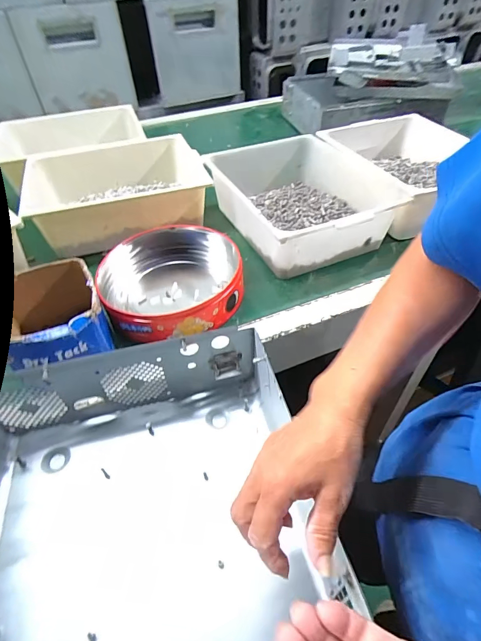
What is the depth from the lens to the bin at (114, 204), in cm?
79.1
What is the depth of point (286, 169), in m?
0.678
